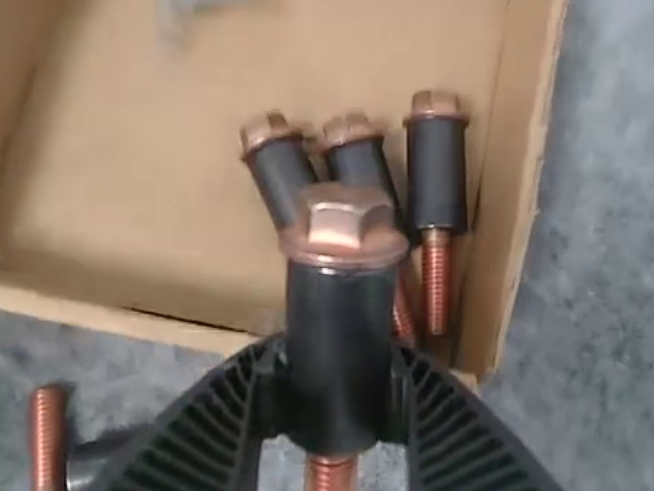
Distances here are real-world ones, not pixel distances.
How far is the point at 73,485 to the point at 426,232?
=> Around 121 millimetres
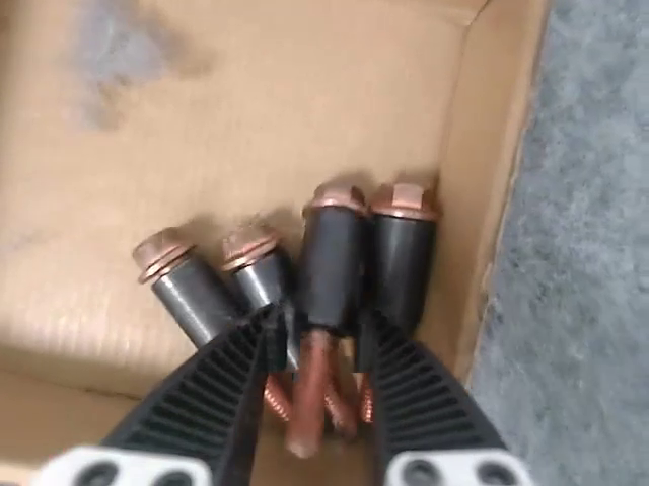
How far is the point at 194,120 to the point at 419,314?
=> Around 92 millimetres
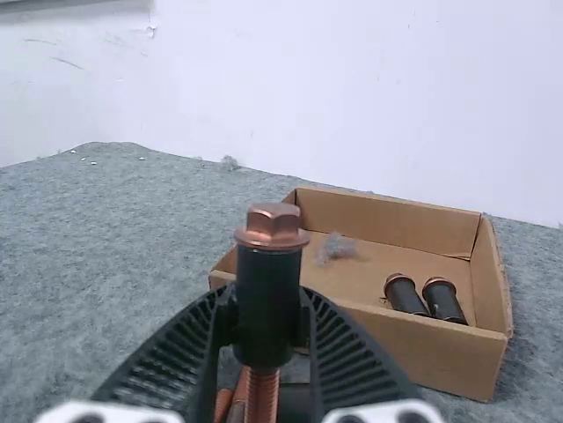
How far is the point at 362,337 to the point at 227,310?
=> Around 39 millimetres
